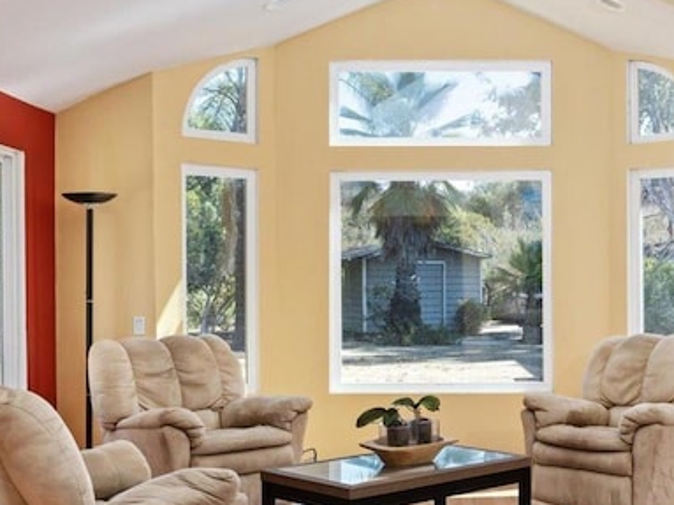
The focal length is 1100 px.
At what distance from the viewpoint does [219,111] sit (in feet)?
25.0

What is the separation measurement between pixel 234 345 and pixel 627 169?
2.97 meters

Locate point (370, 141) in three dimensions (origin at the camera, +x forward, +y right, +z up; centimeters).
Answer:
(769, 24, 77)

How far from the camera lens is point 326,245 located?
25.2 feet

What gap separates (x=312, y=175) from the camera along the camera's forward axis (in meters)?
7.67

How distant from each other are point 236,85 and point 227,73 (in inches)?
4.0

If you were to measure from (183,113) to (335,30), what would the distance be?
1198 millimetres

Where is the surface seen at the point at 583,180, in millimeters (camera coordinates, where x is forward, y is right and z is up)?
(7516, 1704, 501)

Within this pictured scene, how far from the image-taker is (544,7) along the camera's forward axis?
23.8 feet

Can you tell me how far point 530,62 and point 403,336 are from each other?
2.12 m

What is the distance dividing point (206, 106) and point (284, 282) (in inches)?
51.6

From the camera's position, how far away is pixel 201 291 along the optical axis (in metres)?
7.55

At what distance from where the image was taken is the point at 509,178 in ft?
25.0

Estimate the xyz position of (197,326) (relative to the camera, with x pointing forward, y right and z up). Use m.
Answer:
(7.55, -0.94, -0.50)

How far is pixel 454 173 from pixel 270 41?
1553 millimetres

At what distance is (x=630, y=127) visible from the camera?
24.5 feet

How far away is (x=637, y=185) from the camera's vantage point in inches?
295

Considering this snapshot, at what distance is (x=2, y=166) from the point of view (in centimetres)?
677
